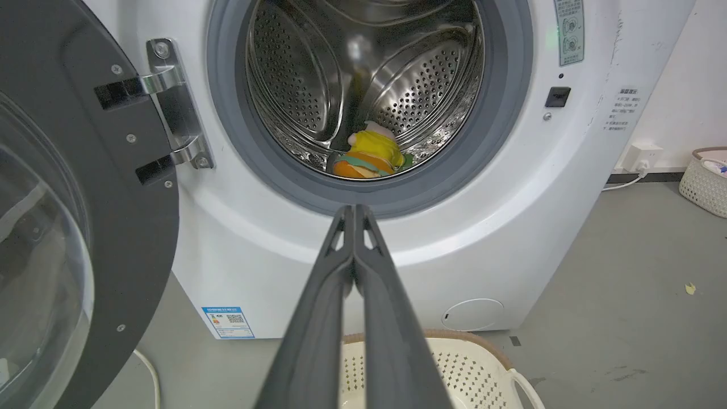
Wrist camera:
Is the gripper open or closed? Closed, or very nearly so.
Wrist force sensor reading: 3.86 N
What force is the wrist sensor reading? 3.86 N
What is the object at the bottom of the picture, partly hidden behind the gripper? It is a cream-coloured basket with small holes in its sides.
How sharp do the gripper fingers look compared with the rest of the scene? The gripper fingers look a little blurry, while the scene behind them is sharper.
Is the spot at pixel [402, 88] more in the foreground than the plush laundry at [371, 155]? no
